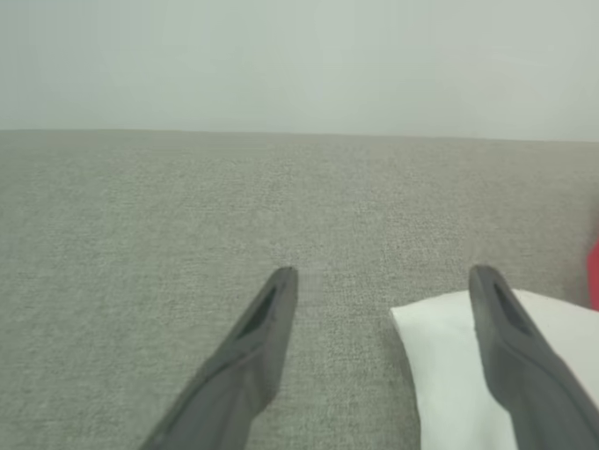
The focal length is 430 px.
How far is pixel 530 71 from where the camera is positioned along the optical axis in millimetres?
490

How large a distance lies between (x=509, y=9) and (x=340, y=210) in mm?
371

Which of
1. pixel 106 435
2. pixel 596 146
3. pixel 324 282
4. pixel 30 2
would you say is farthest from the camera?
pixel 30 2

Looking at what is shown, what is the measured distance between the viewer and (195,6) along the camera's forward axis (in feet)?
1.57

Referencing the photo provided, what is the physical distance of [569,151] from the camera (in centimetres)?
33.7

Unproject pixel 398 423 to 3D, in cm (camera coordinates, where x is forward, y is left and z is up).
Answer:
(14.1, -3.4, -7.0)

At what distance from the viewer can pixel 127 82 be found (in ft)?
1.71

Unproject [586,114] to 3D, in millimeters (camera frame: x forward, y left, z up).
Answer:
(510, -370, 148)

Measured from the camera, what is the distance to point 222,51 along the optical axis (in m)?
0.50

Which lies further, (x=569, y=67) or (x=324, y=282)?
(x=569, y=67)

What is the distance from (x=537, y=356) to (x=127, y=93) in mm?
538

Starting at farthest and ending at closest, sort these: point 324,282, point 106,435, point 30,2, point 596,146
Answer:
1. point 30,2
2. point 596,146
3. point 324,282
4. point 106,435

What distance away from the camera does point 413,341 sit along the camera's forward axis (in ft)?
0.50

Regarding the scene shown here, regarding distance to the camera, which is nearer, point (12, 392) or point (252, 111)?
point (12, 392)

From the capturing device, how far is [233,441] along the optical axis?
73 mm

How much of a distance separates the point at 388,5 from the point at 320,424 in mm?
451

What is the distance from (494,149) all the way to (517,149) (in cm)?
2.2

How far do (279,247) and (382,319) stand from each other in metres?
0.07

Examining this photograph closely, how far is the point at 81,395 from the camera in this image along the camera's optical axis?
0.526 feet

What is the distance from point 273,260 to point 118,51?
1.287ft

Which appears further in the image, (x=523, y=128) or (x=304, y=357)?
(x=523, y=128)

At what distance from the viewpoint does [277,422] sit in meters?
0.14

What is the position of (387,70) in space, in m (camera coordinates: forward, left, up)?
(0.499, -0.102, 0.178)
